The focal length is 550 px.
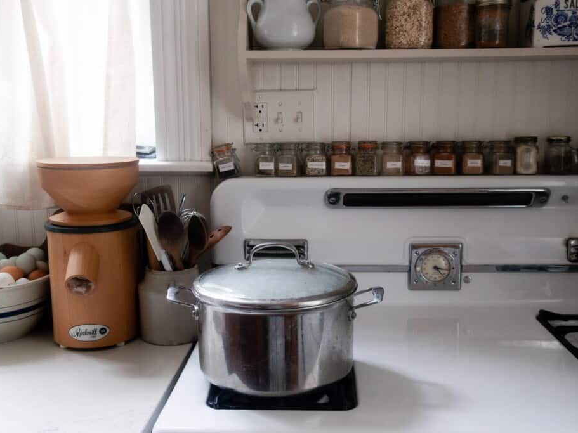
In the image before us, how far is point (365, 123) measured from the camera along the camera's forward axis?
134cm

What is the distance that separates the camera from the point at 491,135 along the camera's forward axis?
133cm

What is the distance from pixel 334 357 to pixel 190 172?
638 mm

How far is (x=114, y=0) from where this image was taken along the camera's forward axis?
1.24 meters

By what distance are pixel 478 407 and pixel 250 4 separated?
897 millimetres

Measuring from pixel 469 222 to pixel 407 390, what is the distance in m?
0.49

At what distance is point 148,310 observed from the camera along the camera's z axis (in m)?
1.13

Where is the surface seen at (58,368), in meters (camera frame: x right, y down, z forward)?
(-0.44, 0.29, 1.04)

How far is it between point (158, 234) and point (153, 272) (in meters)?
0.09

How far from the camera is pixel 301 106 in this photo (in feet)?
4.37

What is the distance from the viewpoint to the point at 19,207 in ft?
4.15

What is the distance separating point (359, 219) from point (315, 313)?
1.43ft

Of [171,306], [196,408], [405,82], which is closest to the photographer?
[196,408]

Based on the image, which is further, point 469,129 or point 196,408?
point 469,129

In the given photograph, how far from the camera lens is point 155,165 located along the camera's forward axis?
129 cm

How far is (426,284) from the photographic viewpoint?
4.18 ft

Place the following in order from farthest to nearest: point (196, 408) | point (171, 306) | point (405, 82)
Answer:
point (405, 82)
point (171, 306)
point (196, 408)

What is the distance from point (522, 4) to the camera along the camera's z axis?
1.26 m

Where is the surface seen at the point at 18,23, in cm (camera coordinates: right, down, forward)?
(-62, -44, 124)

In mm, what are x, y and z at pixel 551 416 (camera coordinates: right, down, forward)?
(400, 305, 837)

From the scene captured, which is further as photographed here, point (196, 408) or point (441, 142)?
point (441, 142)

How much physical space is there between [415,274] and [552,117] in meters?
0.50
